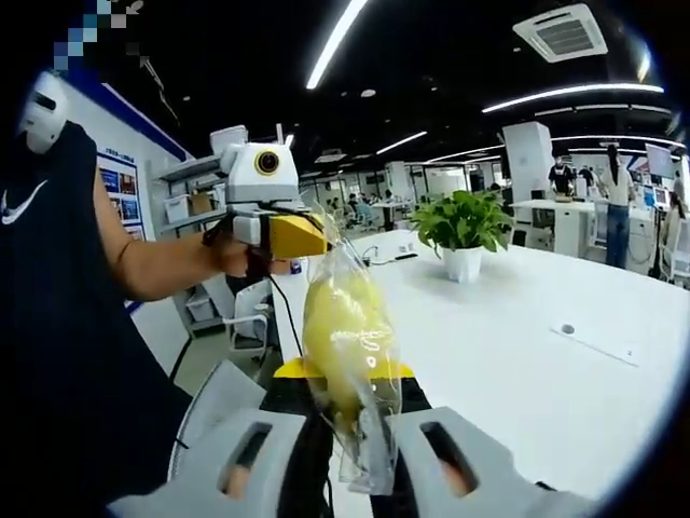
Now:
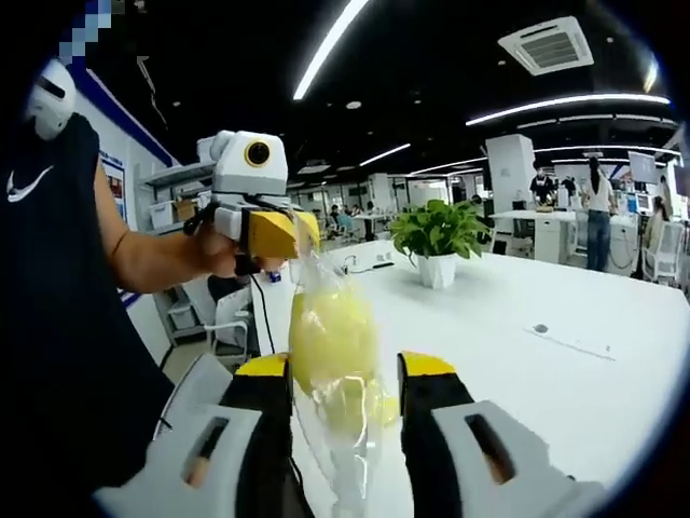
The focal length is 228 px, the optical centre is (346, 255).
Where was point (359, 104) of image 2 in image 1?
[374, 92]
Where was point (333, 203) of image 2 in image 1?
[351, 191]
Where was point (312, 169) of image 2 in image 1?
[328, 158]
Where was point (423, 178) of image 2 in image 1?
[440, 166]
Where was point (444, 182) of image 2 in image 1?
[462, 170]
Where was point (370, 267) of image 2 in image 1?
[392, 258]
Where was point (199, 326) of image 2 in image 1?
[218, 318]
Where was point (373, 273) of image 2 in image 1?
[396, 265]
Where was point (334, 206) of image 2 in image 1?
[352, 195]
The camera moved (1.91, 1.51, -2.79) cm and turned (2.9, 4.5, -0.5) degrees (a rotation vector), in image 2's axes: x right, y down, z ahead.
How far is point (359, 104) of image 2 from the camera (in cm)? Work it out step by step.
In image 1: (374, 92)
Lens distortion: too large to triangulate
Depth ≈ 298.1 cm
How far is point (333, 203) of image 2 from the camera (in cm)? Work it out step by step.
In image 1: (351, 191)
Lens distortion: small
With the camera's turn undone = (351, 191) rotated by (-2.9, -4.5, 0.5) degrees = (334, 203)
Disparity in x = 334 − 333 = 1 px, too small to triangulate
Depth ≈ 610.2 cm
